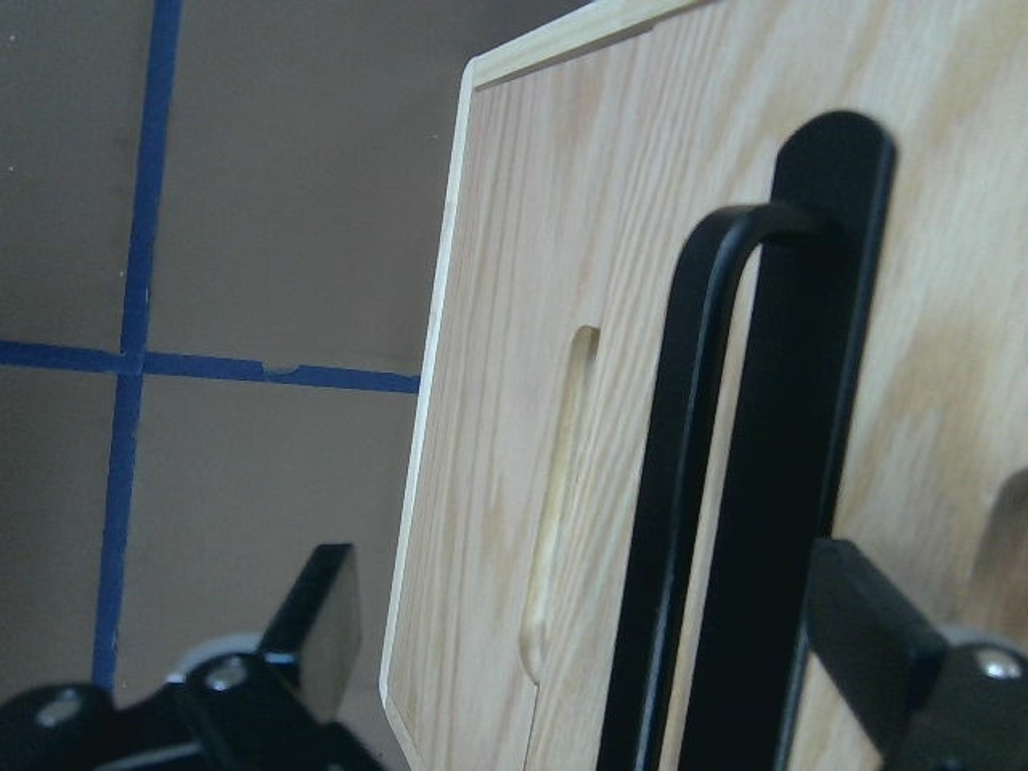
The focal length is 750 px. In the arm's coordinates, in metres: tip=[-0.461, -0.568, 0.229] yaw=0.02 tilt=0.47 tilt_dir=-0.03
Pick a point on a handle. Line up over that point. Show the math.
Handle: pixel (819, 228)
Spot straight below the gripper: (341, 368)
Error right in the image ≈ 0.045 m
Error up in the image ≈ 0.069 m
Image right, in the arm's axes = (cos(yaw), sin(yaw)) = (cos(0.02), sin(0.02)) = (1.000, 0.020)
Image up, in the arm's axes = (-sin(yaw), cos(yaw)) = (-0.020, 1.000)
Move = error right · image right + error up · image up = 0.045 · (1.000, 0.020) + 0.069 · (-0.020, 1.000) = (0.044, 0.070) m
Target = tip + move = (-0.461, -0.568) + (0.044, 0.070) = (-0.417, -0.498) m
Distance to move = √(0.044² + 0.070²) = 0.083 m
Already lined up (within 0.02 m)? 0.083 ≥ 0.02, so no
